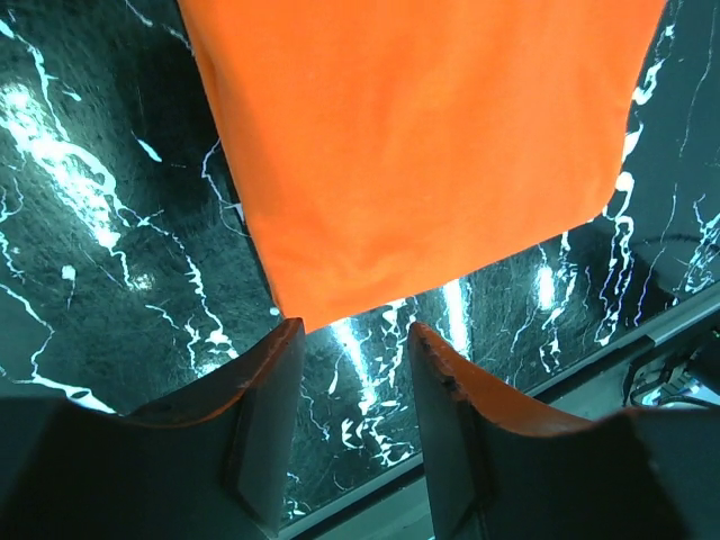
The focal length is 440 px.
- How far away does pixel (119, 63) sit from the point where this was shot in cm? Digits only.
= 14.4
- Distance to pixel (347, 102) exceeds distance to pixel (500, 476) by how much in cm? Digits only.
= 10.2
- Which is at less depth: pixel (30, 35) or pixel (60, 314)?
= pixel (30, 35)
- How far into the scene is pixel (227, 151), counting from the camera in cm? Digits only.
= 16.3
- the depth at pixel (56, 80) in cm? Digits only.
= 13.9
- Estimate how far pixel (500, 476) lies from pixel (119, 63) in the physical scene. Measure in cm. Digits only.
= 16.2
